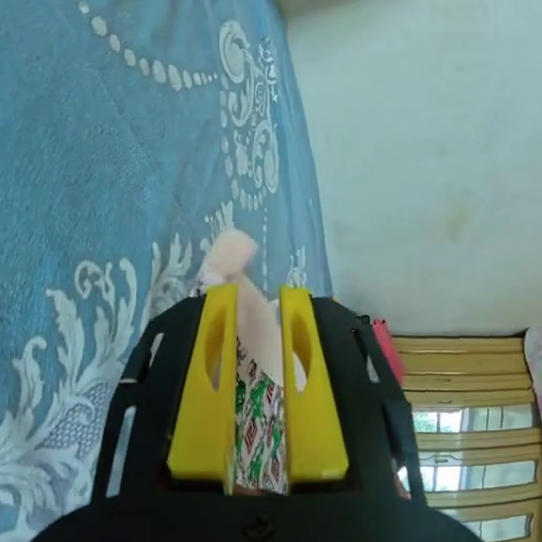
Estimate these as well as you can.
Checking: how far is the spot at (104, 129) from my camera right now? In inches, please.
Approx. 5.8 inches
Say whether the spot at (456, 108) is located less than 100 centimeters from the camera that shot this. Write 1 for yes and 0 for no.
1
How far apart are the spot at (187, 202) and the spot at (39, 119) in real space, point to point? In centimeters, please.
Approx. 14.2 centimeters
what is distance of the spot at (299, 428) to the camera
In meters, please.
Approx. 0.067 meters
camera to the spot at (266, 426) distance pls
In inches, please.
Approx. 17.6 inches
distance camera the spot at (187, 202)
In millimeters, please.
Approx. 240 millimeters
